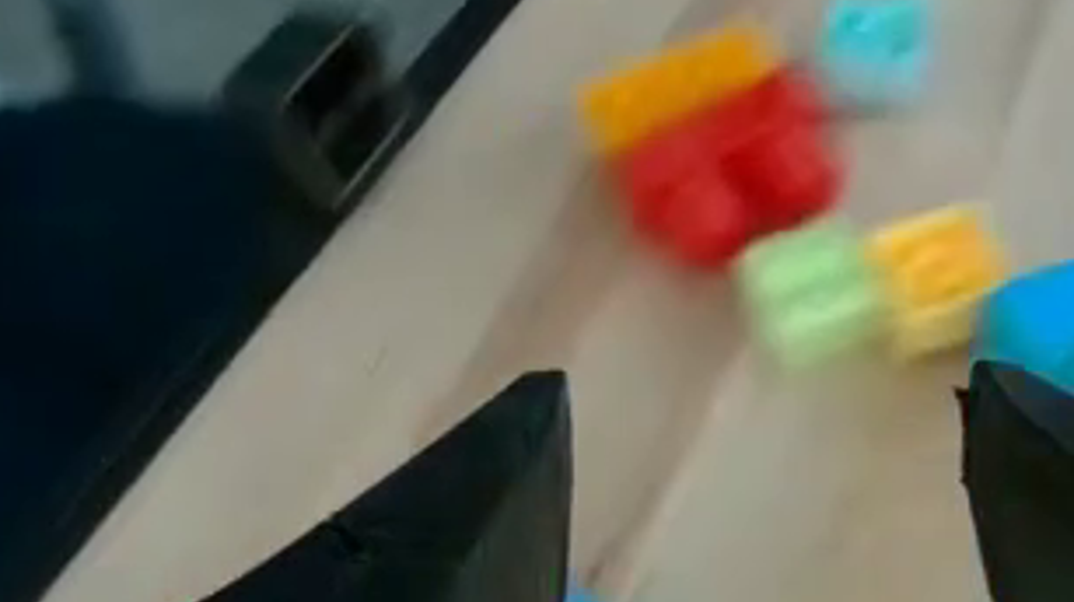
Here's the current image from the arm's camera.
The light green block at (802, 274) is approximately 35mm in width.
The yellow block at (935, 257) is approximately 32mm in width.
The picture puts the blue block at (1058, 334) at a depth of 279mm.
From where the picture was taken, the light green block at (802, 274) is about 312mm away.
